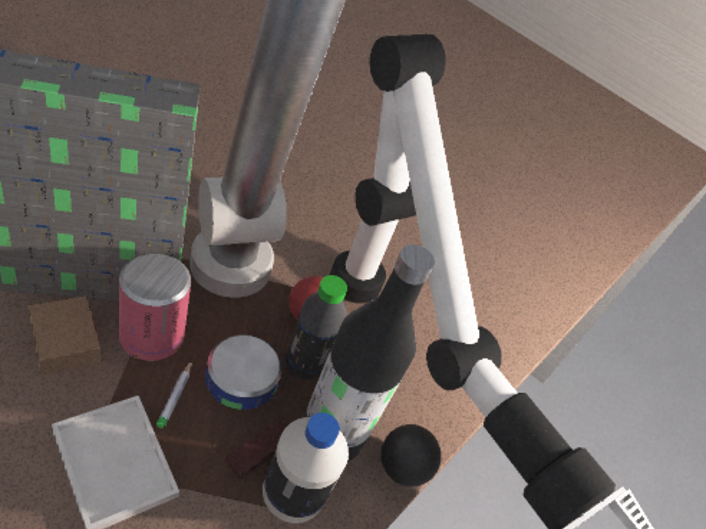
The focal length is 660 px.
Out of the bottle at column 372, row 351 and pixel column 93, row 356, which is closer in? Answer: The bottle at column 372, row 351
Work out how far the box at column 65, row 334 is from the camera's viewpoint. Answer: About 72.1 centimetres
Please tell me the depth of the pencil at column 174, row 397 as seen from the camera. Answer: About 72.5 centimetres
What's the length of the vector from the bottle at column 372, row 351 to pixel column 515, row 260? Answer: About 52.9 centimetres
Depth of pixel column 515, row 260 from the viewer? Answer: About 105.4 centimetres
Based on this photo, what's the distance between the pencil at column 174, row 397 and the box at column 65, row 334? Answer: About 13.8 centimetres
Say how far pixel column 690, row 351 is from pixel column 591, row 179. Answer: About 142.9 centimetres
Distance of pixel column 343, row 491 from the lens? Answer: About 71.4 centimetres
